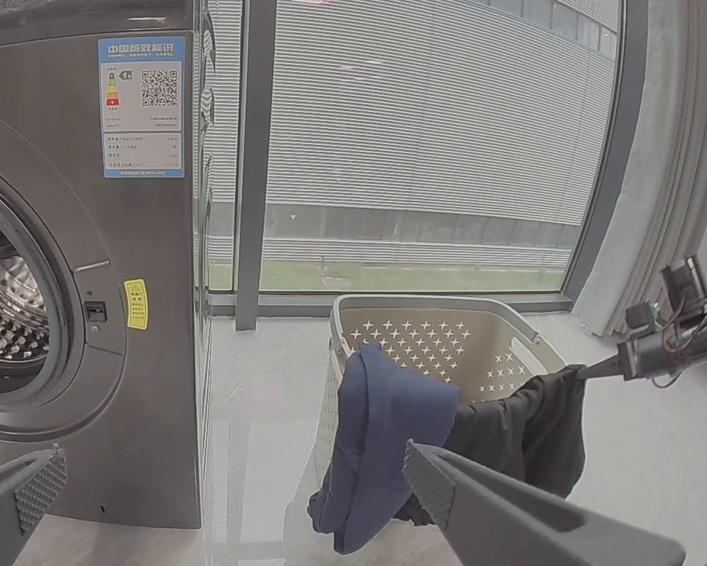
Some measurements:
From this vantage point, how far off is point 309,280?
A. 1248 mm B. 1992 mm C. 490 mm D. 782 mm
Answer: A.
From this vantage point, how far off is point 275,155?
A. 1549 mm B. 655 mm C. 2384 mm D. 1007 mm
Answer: D.
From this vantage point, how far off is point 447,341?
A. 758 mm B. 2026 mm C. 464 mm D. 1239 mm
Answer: A.
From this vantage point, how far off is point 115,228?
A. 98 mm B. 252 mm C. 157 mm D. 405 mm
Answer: B.
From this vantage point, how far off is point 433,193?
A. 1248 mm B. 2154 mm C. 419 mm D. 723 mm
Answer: A.
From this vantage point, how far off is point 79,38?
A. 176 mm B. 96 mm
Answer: A.
